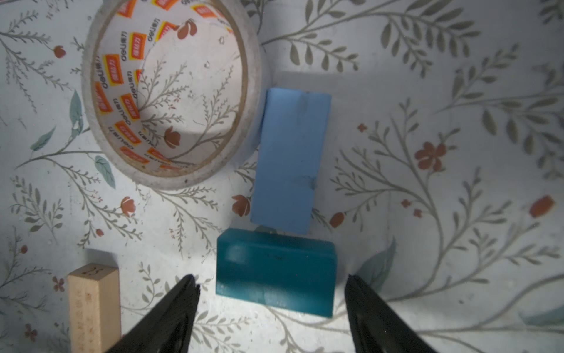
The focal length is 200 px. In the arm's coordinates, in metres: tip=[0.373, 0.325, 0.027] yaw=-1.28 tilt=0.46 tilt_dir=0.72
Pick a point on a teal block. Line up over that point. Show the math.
Teal block: pixel (275, 272)
Spot straight below the gripper: (275, 284)
Error right in the picture ≈ 0.000 m
Error up in the picture ≈ 0.005 m
Picture right, in the arm's axes = (cos(yaw), sin(yaw)) = (cos(-1.28), sin(-1.28)) = (0.287, -0.958)
Picture up, in the arm's axes = (-sin(yaw), cos(yaw)) = (0.958, 0.287)
Move = error right × picture right + error up × picture up = 0.000 × (0.287, -0.958) + 0.005 × (0.958, 0.287) = (0.005, 0.001) m
New position = tip + move = (0.373, 0.325) + (0.005, 0.001) = (0.378, 0.326) m
Length of the move = √(0.005² + 0.001²) = 0.005 m
Already lined up (within 0.02 m)? 0.005 < 0.02, so yes
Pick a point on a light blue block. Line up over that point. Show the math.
Light blue block: pixel (291, 159)
Spot straight below the gripper: (275, 284)
Error right in the picture ≈ 0.007 m
Error up in the picture ≈ 0.056 m
Picture right, in the arm's axes = (cos(yaw), sin(yaw)) = (cos(-1.28), sin(-1.28)) = (0.287, -0.958)
Picture up, in the arm's axes = (-sin(yaw), cos(yaw)) = (0.958, 0.287)
Move = error right × picture right + error up × picture up = 0.007 × (0.287, -0.958) + 0.056 × (0.958, 0.287) = (0.056, 0.009) m
New position = tip + move = (0.373, 0.325) + (0.056, 0.009) = (0.429, 0.334) m
Length of the move = √(0.056² + 0.009²) = 0.057 m
Already lined up (within 0.02 m)? 0.057 ≥ 0.02, so no
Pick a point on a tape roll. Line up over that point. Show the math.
Tape roll: pixel (170, 100)
Spot straight below the gripper: (275, 284)
Error right in the picture ≈ -0.065 m
Error up in the picture ≈ 0.088 m
Picture right, in the arm's axes = (cos(yaw), sin(yaw)) = (cos(-1.28), sin(-1.28)) = (0.287, -0.958)
Picture up, in the arm's axes = (-sin(yaw), cos(yaw)) = (0.958, 0.287)
Move = error right × picture right + error up × picture up = -0.065 × (0.287, -0.958) + 0.088 × (0.958, 0.287) = (0.066, 0.088) m
New position = tip + move = (0.373, 0.325) + (0.066, 0.088) = (0.439, 0.413) m
Length of the move = √(0.066² + 0.088²) = 0.110 m
Already lined up (within 0.02 m)? 0.110 ≥ 0.02, so no
